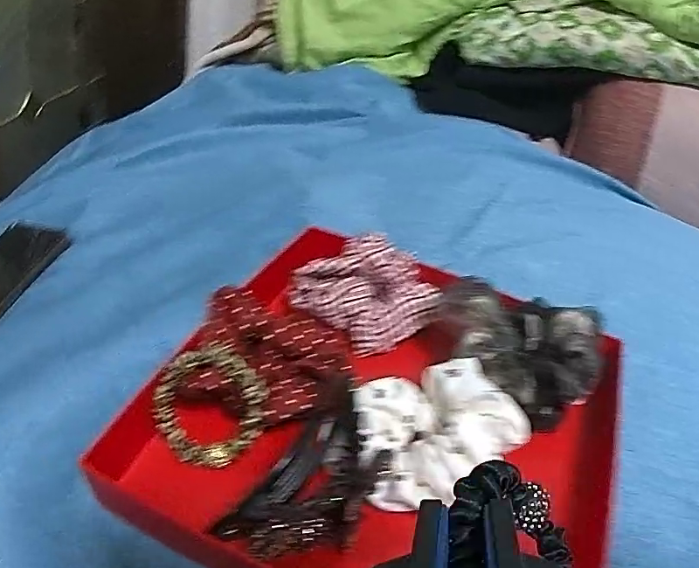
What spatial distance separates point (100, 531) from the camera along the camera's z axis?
8.78 inches

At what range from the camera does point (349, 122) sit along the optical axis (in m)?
0.638

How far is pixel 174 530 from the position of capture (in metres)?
0.201

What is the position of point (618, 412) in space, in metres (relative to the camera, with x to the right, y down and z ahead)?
(0.150, 0.070, 0.267)

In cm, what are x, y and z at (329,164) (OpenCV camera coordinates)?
(-2.3, -12.4, 55.3)

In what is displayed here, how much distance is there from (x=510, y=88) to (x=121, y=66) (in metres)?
0.775

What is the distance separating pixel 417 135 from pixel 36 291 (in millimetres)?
456

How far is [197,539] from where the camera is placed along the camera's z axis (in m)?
0.195

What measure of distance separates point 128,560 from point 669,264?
54.6 cm

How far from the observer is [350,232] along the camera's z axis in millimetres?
452

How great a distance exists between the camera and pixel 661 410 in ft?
1.045

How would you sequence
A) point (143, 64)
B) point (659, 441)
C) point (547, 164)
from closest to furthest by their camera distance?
point (659, 441)
point (547, 164)
point (143, 64)

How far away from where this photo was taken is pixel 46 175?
51.9 centimetres

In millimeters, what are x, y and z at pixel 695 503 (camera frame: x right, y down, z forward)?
(205, 128, 252)

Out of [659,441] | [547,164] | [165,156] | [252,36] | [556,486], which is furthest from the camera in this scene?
[252,36]

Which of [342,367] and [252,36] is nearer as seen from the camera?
[342,367]

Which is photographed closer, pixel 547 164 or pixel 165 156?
pixel 165 156

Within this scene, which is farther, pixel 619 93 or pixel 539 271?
pixel 619 93

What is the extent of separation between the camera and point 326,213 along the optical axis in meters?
0.470

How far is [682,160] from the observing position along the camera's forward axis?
607 millimetres

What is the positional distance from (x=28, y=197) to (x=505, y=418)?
486mm

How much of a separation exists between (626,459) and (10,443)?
0.370 meters

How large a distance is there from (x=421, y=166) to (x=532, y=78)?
0.263 m
